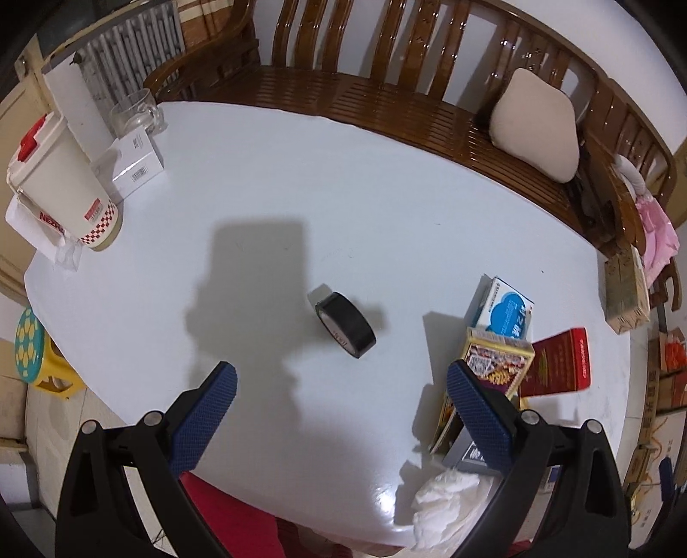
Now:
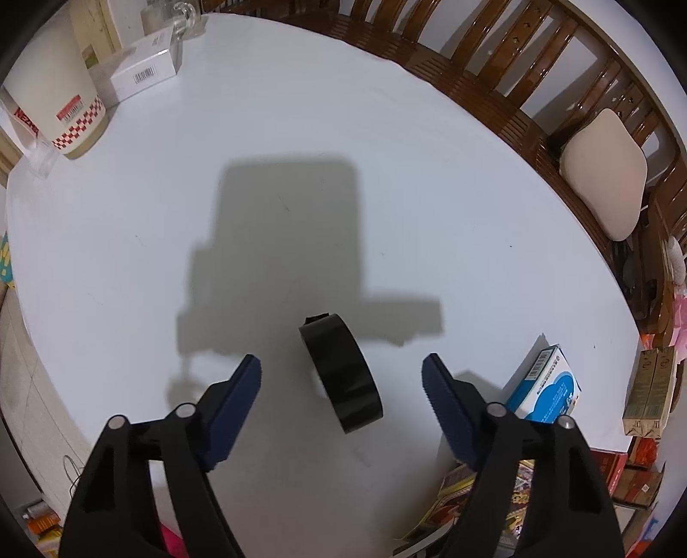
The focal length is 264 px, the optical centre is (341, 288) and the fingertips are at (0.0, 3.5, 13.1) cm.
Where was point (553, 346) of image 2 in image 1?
[493, 278]
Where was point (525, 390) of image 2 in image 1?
[480, 312]
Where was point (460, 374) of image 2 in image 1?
[425, 316]
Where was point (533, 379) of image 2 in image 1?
[484, 303]
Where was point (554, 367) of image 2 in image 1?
[497, 291]
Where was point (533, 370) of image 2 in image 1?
[483, 299]
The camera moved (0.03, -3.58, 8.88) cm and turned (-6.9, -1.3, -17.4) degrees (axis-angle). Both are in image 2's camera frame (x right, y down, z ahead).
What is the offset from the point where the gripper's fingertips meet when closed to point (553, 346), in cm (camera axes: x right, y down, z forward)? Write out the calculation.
Same point in image 1: (493, 278)
Lens distortion: too large to triangulate
Depth by eye ~ 15.4 cm
Right of the camera ~ 16.6 cm
Down from the camera ~ 4.6 cm
Offset = (right, down, depth) - fingertips = (16.6, 4.6, 15.4) - (0.0, 3.5, 13.1) = (16.6, 1.1, 2.3) cm
Between the fingers? no
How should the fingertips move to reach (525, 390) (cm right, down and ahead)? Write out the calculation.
Same point in image 1: (480, 312)
Lens distortion: too large to triangulate
Depth by eye ~ 14.3 cm
Right of the camera ~ 13.0 cm
Down from the camera ~ 7.2 cm
Offset = (right, down, depth) - fingertips = (13.0, 7.2, 14.3) - (0.0, 3.5, 13.1) = (13.0, 3.7, 1.2) cm
Between the fingers? no
